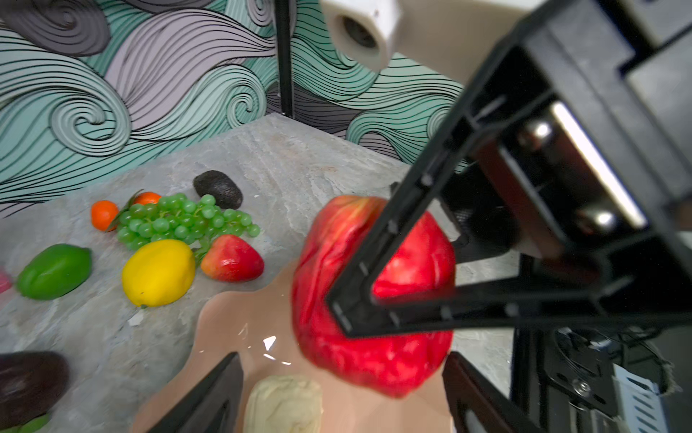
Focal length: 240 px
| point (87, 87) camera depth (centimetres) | 41.9 |
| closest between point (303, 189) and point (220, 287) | point (220, 287) |
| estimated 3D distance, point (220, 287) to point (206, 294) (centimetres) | 1.8 |
